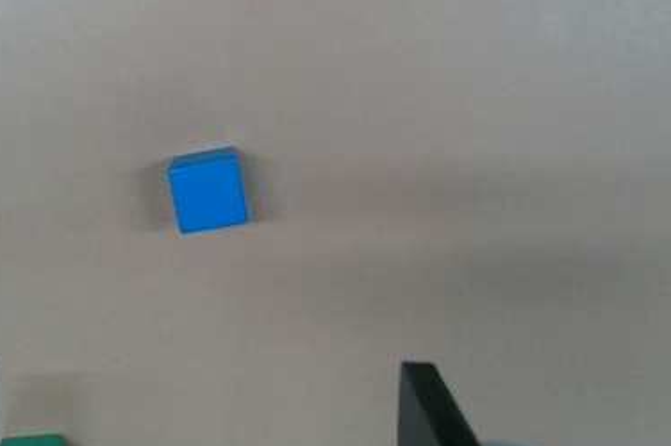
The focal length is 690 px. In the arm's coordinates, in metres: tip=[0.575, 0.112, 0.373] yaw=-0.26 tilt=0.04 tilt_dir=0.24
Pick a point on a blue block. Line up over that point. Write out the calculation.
Blue block: at (206, 186)
Where the gripper would land: (212, 167)
Gap right in the picture ≈ -0.005 m
Gap up in the picture ≈ -0.014 m
Picture right, in the arm's axes = (cos(yaw), sin(yaw)) = (cos(-0.26), sin(-0.26)) = (0.966, -0.257)
Picture up, in the arm's axes = (-sin(yaw), cos(yaw)) = (0.257, 0.966)
Move = gap right × picture right + gap up × picture up = -0.005 × (0.966, -0.257) + (-0.014) × (0.257, 0.966) = (-0.008, -0.012) m
Goal = tip + move = (0.575, 0.112) + (-0.008, -0.012) = (0.567, 0.100) m
Distance to move = √((-0.008)² + (-0.012)²) = 0.014 m
Lined up to begin with (within 0.02 m)? 0.014 < 0.02, so yes
